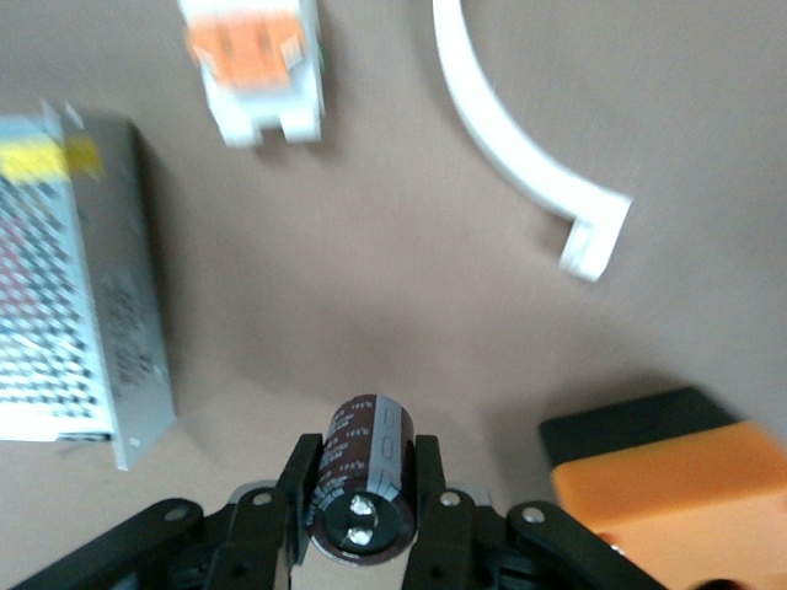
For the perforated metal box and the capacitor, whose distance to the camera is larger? the perforated metal box
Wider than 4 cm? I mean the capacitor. no
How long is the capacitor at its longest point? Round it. 5 cm
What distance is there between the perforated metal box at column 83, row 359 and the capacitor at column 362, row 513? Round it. 11 cm
